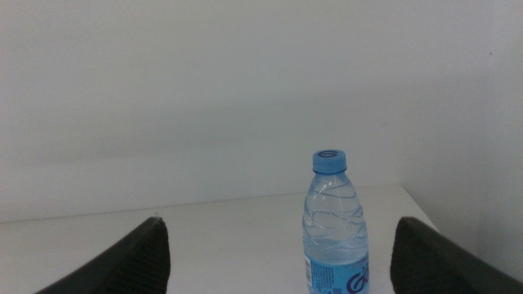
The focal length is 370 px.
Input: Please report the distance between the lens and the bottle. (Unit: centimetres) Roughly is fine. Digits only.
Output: 35
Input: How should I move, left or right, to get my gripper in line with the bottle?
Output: right
